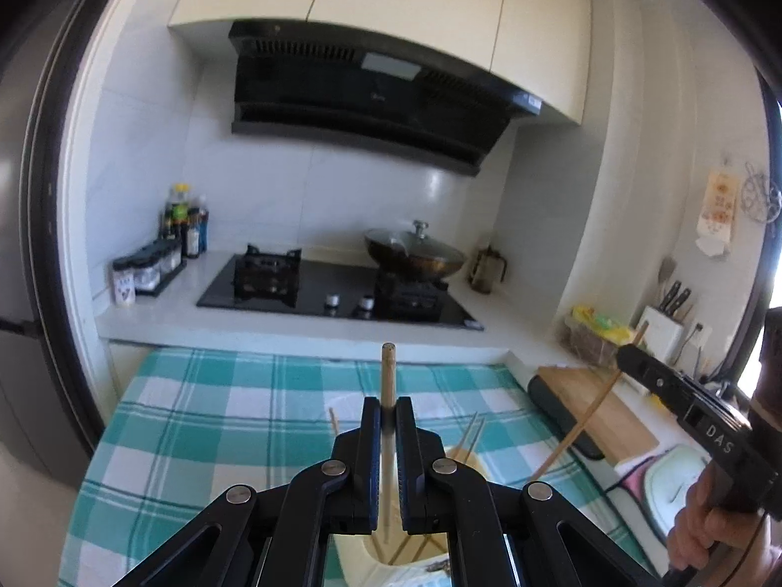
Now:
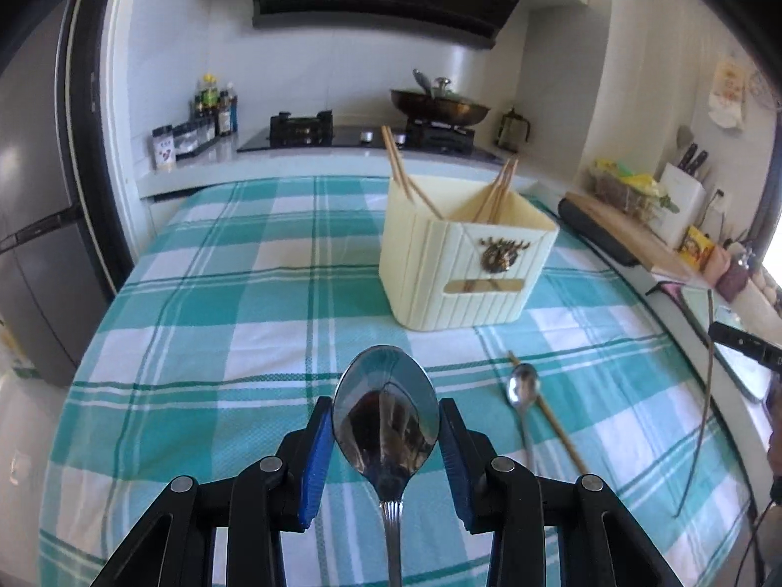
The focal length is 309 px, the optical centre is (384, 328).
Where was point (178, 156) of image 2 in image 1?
[139, 293]
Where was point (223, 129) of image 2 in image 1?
[191, 251]
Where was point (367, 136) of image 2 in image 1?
[334, 301]
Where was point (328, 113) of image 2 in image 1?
[298, 253]
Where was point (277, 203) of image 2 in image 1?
[232, 397]
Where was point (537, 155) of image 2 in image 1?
[511, 299]
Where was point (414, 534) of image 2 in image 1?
out of view
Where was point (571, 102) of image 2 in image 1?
[553, 242]
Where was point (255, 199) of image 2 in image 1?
[211, 383]
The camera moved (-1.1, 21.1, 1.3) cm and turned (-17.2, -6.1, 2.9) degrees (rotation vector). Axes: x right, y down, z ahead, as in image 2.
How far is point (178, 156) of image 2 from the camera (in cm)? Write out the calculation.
Match in image 1: (139, 293)
Lens distortion: too large to triangulate
Depth ≈ 57.4 cm
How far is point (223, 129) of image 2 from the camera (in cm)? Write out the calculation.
Match in image 1: (191, 251)
Lens distortion: too large to triangulate
Depth ≈ 79.5 cm
